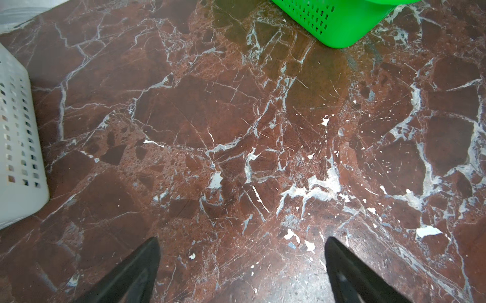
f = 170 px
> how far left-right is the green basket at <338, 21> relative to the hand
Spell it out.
Right: twelve centimetres.
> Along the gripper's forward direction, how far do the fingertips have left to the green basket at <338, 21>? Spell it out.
Nineteen centimetres.
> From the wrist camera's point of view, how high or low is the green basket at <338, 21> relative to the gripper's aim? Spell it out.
Up: thirteen centimetres.
